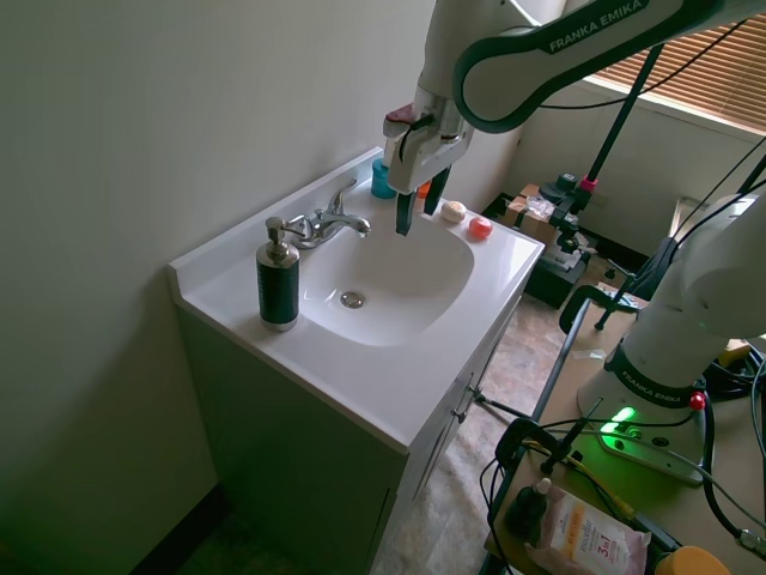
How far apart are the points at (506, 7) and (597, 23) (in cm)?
15.1
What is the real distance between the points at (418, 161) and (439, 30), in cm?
16.1
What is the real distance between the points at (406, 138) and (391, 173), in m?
0.057
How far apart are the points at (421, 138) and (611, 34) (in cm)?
25.6
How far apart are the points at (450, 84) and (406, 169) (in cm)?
12.2
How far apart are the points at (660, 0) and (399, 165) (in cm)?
33.4
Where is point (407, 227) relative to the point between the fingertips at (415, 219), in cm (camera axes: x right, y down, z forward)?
-1.7, 1.8, -4.6
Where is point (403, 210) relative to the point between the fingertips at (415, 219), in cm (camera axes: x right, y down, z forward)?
-2.3, -0.6, -6.5
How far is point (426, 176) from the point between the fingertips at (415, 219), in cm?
11.5
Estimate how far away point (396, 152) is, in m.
0.651
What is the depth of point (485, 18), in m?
0.573
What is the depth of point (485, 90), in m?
0.516
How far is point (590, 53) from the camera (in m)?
0.472
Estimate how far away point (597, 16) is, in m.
0.455
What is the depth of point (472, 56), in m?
0.521
